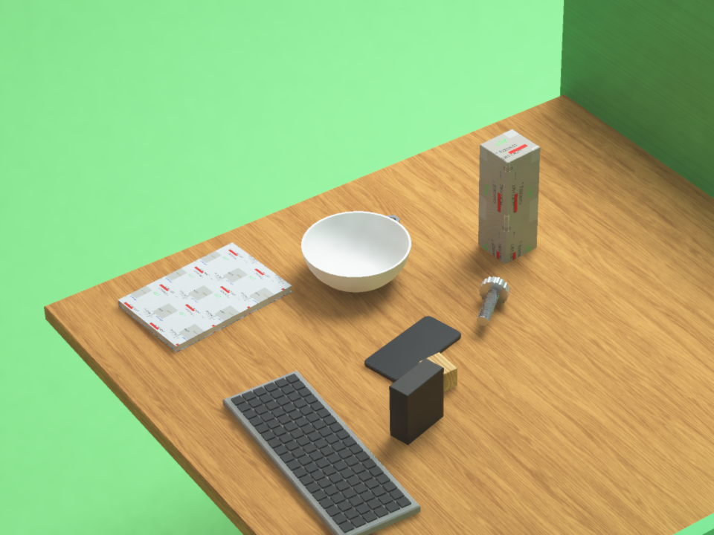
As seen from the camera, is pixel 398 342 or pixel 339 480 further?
pixel 398 342

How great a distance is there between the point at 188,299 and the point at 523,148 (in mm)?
590

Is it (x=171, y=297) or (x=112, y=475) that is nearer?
(x=171, y=297)

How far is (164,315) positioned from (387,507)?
57.3 cm

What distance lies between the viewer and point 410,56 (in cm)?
522.0

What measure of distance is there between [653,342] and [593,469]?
31.2 centimetres

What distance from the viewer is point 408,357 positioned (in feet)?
10.890

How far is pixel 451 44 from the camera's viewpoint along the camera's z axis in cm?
526.2

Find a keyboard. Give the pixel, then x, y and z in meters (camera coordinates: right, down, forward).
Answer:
[320, 456], at (-0.053, 0.278, 3.130)

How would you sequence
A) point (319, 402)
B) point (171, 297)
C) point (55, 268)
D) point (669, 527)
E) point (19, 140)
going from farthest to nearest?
point (19, 140), point (55, 268), point (171, 297), point (319, 402), point (669, 527)

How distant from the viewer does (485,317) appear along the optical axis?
11.011 ft

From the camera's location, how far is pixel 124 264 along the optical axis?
4.576 metres

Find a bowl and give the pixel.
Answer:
(356,250)

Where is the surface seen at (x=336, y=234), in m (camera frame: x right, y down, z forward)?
(-0.034, -0.055, 3.536)

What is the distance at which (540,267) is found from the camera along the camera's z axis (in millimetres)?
3510

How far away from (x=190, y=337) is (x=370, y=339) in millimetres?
285

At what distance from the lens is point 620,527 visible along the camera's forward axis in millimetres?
3022

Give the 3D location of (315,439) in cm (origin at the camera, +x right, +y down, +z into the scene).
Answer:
(-6.1, 25.5, 316.0)

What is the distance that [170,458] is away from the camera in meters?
4.081
